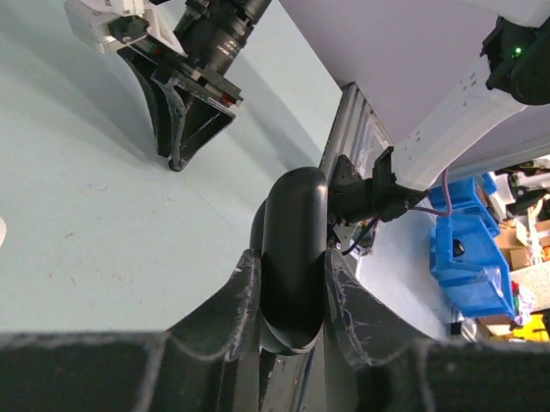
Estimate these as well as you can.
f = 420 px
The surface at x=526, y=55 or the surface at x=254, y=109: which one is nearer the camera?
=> the surface at x=526, y=55
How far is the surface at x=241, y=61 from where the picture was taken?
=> 23.7 in
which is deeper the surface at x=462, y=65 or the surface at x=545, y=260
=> the surface at x=545, y=260
